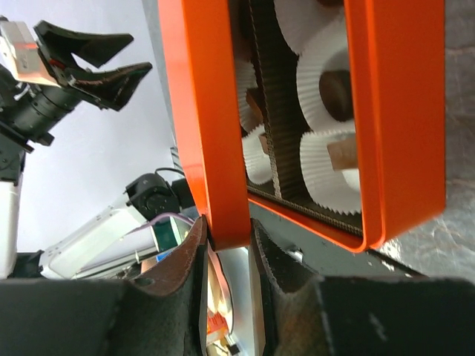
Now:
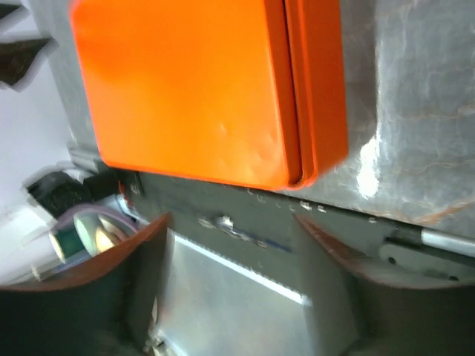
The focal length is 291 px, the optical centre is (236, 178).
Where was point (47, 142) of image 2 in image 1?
[153, 143]
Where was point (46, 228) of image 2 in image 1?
[138, 225]
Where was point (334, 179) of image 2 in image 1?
[428, 242]
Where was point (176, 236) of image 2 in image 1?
hidden
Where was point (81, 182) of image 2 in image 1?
[170, 184]
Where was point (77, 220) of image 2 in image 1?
[171, 217]
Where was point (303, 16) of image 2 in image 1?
[379, 34]
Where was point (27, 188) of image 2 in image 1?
[127, 188]
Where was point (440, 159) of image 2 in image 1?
out of view
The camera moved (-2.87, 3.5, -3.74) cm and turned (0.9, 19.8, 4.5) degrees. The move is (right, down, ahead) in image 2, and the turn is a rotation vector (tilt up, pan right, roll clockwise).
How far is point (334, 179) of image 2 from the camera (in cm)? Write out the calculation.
Match in image 1: (428, 242)
Lens distortion: small
Without the rotation = (428, 242) rotated by (-0.9, -19.8, -4.5) degrees = (311, 228)
Shift in y = 228 - 179 = 49 px
Pixels from centre = 228 - 178 = 50 px
Depth = (focal length · move down - pixels from centre · move ahead) / shift = (291 · 3.5 - 50 · (-3.74)) / 49 = (1018.5 - (-187)) / 49 = 1205.5 / 49 = 24.6 cm
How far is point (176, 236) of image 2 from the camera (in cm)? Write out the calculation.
Match in image 1: hidden, so can't triangulate
Estimated depth ≈ 49.9 cm
